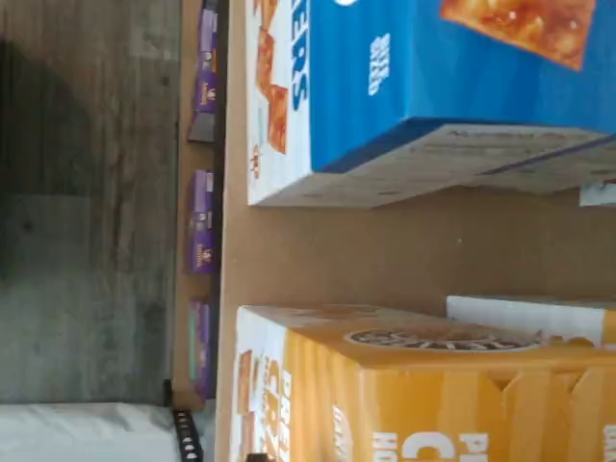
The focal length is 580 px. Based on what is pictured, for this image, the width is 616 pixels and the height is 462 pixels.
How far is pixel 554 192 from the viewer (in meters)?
0.380

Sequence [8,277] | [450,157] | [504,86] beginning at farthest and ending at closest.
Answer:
[8,277] > [450,157] > [504,86]

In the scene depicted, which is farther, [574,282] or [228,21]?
[574,282]

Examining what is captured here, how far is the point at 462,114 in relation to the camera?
0.410 ft

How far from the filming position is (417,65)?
0.125 metres

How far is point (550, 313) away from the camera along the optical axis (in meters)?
0.263

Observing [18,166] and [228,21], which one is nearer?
[228,21]

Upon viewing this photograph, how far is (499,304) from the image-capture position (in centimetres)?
30.3

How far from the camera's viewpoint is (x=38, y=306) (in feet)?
3.141

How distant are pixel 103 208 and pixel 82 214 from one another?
35mm

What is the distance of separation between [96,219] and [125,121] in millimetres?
177

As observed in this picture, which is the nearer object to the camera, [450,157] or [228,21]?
[450,157]

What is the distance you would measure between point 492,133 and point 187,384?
893 millimetres

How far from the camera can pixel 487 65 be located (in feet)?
0.411

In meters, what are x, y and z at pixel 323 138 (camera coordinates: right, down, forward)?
(0.002, -0.033, 0.186)

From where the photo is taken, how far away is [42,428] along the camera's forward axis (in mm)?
900

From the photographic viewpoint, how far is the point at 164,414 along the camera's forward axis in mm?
952

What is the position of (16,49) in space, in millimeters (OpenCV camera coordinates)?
(-497, -319, 969)

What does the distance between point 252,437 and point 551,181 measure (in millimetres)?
202

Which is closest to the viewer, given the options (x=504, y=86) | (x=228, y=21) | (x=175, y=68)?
(x=504, y=86)

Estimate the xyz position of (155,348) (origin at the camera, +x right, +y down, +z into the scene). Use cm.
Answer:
(-27.8, 18.6, 100.8)

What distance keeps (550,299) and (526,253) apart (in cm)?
7.3

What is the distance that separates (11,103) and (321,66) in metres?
0.940
